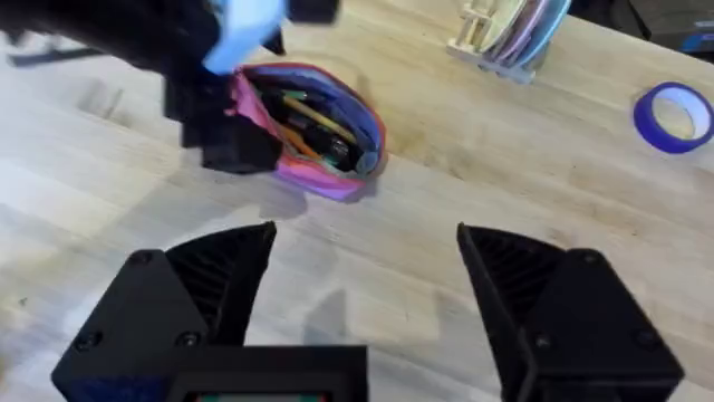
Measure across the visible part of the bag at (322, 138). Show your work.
Actual size ≈ 16.5 cm
Endpoints: (273, 64), (357, 190)
Size in pixels = √((357 − 273)² + (190 − 64)²) = 151 px
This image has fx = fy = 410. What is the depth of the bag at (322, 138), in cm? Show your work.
Distance = focal length × actual size ÷ size in pixels = 410 × 16.5 ÷ 151 = 44.8 cm
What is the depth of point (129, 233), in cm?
46.8
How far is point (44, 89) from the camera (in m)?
0.516
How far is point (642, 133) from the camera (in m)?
0.552
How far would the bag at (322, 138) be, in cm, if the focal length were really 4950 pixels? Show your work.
Distance = focal length × actual size ÷ size in pixels = 4950 × 16.5 ÷ 151 = 540.9 cm
